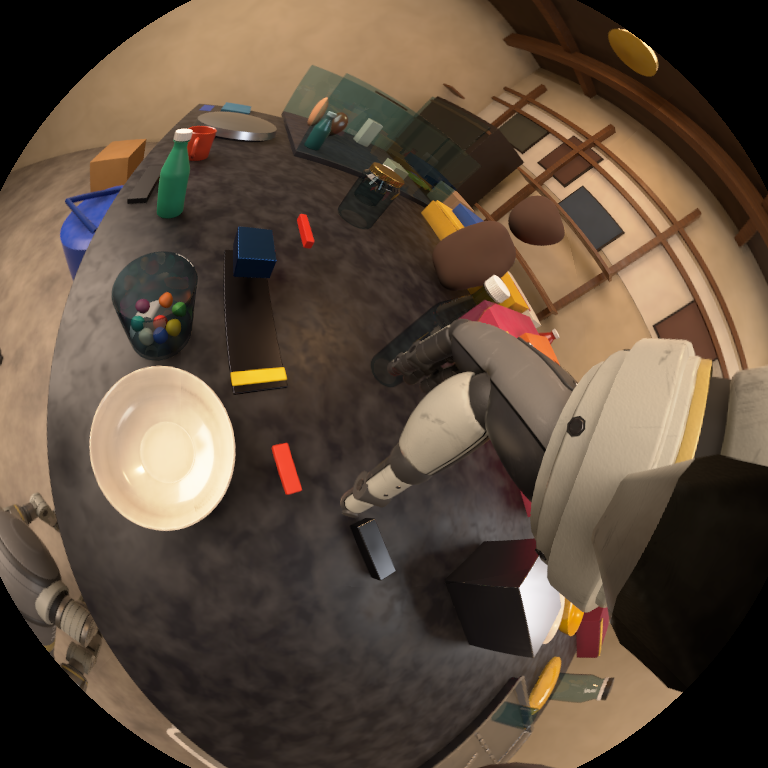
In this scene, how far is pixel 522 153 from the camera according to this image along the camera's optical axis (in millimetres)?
1765

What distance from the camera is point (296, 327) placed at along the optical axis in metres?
0.400

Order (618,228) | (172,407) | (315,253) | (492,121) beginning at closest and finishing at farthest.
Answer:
(172,407), (315,253), (618,228), (492,121)

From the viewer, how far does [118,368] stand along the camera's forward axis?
0.675 ft

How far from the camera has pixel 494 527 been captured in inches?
19.07

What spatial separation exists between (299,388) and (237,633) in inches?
13.87

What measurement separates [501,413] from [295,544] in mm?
315

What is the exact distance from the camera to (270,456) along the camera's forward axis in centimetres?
29.9

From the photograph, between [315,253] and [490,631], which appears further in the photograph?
[315,253]

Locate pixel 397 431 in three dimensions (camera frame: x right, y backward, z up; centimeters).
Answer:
(2.3, -43.7, -8.1)

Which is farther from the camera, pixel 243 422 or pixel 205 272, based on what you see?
pixel 205 272

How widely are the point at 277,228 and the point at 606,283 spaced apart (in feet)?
8.340

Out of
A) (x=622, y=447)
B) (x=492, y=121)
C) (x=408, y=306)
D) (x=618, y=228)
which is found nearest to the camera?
(x=622, y=447)

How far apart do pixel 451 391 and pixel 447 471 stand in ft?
1.430

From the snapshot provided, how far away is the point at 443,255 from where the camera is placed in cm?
69.8

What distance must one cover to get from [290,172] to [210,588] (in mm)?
996

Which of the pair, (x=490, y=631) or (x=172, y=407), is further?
(x=490, y=631)

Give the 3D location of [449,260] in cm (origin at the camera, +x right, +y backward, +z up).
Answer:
(19.1, -68.2, 36.1)

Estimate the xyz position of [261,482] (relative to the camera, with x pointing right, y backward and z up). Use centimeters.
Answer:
(-15.1, -27.9, -12.1)

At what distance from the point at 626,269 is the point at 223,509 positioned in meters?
2.810

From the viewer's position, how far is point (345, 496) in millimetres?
120

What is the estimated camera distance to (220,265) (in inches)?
13.82

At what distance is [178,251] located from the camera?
30.6 cm
